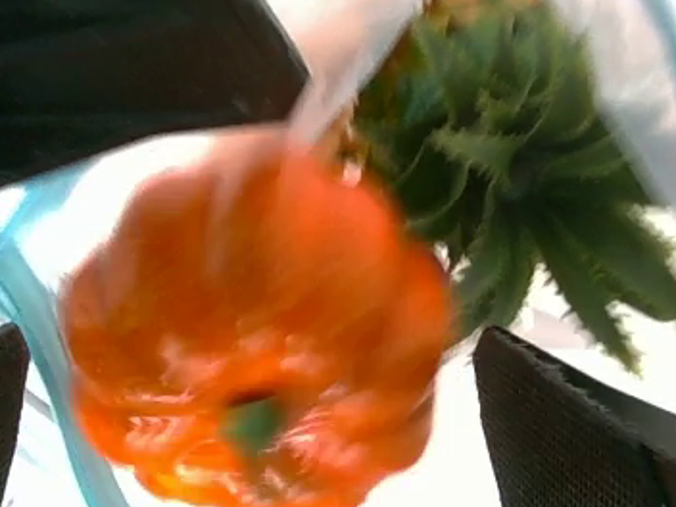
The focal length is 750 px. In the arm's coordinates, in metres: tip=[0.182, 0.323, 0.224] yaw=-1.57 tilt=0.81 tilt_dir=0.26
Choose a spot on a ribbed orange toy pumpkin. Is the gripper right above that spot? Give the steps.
Ribbed orange toy pumpkin: pixel (256, 325)
Going straight down, the gripper lands at: (244, 361)
Error right in the picture ≈ 0.003 m
Error up in the picture ≈ 0.008 m
Picture right, in the arm's axes = (cos(yaw), sin(yaw)) = (cos(-1.57), sin(-1.57)) = (0.001, -1.000)
Picture up, in the arm's axes = (-sin(yaw), cos(yaw)) = (1.000, 0.001)
Move = error right × picture right + error up × picture up = 0.003 × (0.001, -1.000) + 0.008 × (1.000, 0.001) = (0.008, -0.003) m
Goal = tip + move = (0.182, 0.323) + (0.008, -0.003) = (0.190, 0.320) m
Length of the move = √(0.008² + (-0.003)²) = 0.009 m
Lined up (within 0.02 m)? 0.009 < 0.02, so yes
